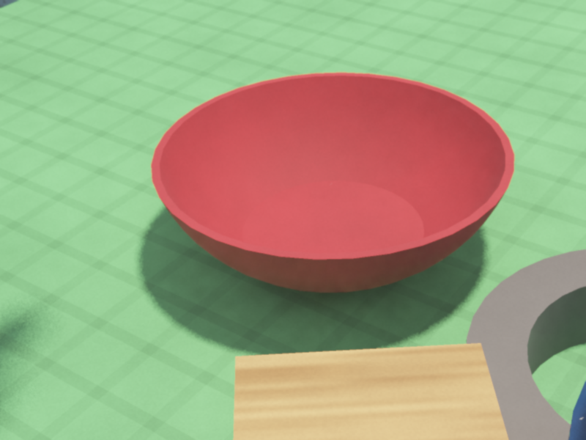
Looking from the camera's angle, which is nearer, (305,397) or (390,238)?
(305,397)

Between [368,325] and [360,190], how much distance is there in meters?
0.076

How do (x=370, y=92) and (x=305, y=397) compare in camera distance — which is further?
(x=370, y=92)

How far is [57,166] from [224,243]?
144mm

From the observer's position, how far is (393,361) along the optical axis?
0.228 m

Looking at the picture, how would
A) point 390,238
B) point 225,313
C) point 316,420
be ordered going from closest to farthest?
1. point 316,420
2. point 225,313
3. point 390,238

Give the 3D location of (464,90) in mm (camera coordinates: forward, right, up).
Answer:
(452, 80, 61)

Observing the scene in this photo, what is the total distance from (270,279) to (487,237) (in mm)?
93

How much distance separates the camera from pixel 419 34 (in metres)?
0.507

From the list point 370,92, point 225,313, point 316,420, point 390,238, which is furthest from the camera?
point 370,92

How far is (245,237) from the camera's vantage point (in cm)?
35.4

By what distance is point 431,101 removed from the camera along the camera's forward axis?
1.225ft

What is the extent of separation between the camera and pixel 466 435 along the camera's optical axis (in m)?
0.208

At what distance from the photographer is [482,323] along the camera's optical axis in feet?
0.914

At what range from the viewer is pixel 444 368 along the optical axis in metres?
0.225

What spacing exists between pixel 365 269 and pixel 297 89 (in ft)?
0.389

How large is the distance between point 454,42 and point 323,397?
0.317 m

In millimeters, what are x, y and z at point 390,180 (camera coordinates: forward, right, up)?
(377, 38, 15)

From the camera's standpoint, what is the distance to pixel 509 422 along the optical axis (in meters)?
0.247

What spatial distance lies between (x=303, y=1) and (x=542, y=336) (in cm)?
31.6

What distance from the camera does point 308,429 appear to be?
211mm

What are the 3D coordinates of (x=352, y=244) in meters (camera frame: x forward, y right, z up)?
(0.347, 0.022, -0.009)
